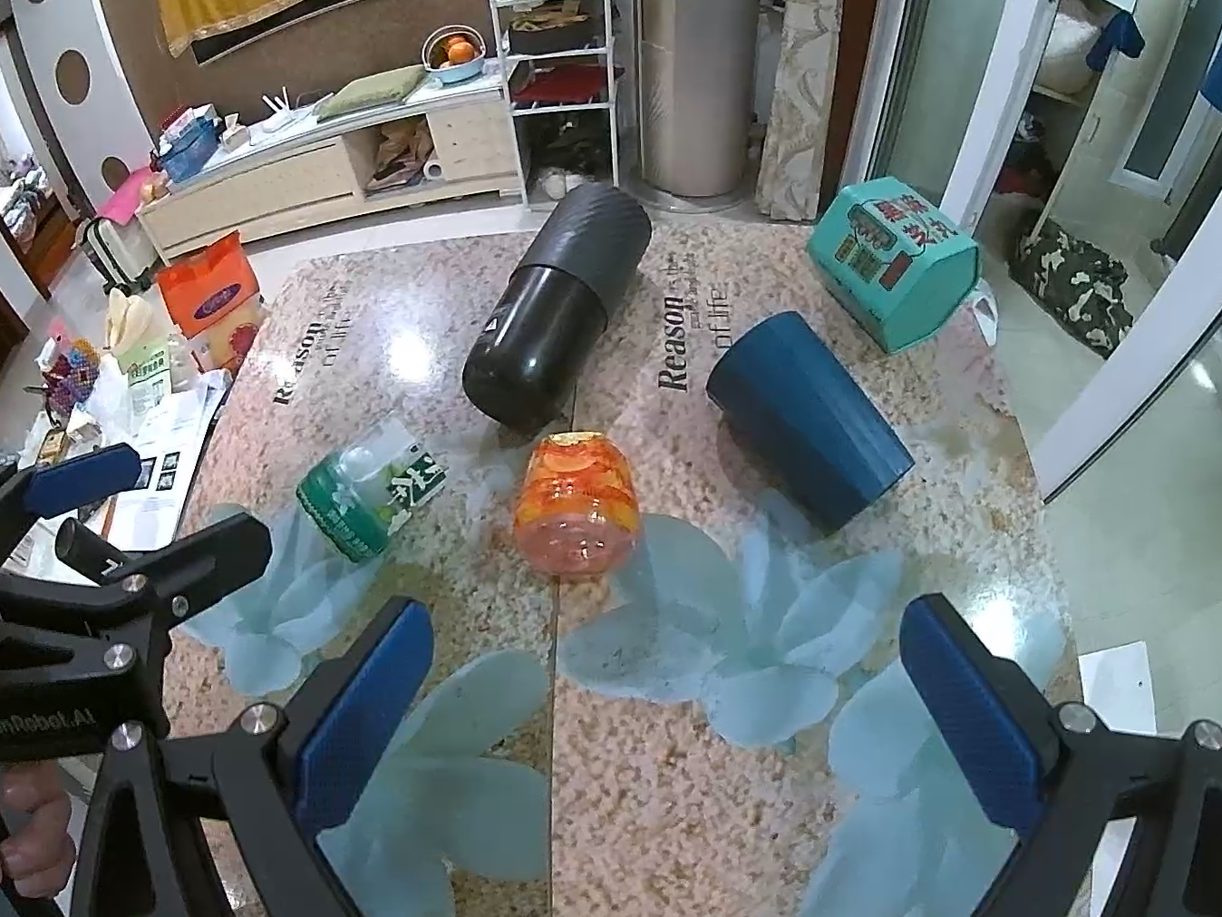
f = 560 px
- In the image, does the teal printed box at pixel [893, 276] appear up or down from the dark blue ribbed cup at pixel [807, 421]?
- Up
- is the black flask at pixel [557, 317] too wide for a gripper opening of 28 mm? (yes/no)
- Yes
- Is the dark blue ribbed cup at pixel [807, 421] found to the left or right of the black flask at pixel [557, 317] in this wrist-cam image?
- Right
- Is the teal printed box at pixel [893, 276] to the right of the black flask at pixel [557, 317] or to the left of it, in the image?
- Right
